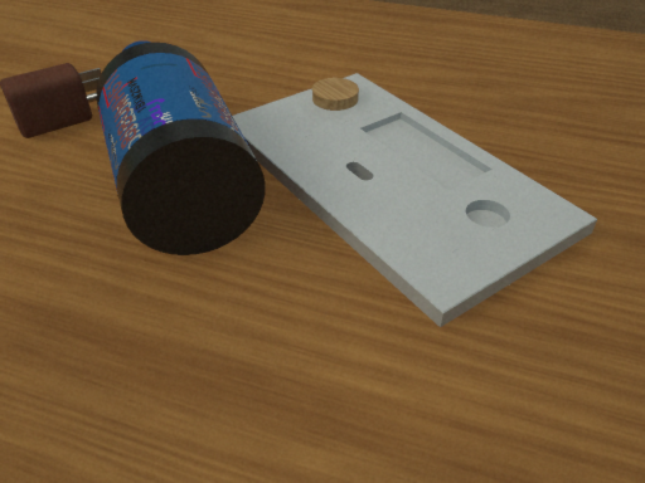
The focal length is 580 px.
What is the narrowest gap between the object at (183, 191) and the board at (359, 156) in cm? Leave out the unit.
1.1

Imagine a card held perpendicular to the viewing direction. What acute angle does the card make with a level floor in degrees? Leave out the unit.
48

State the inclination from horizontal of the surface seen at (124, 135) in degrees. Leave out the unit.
46

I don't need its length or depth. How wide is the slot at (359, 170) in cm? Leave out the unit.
0.8

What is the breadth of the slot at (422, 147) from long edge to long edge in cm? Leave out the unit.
3.2

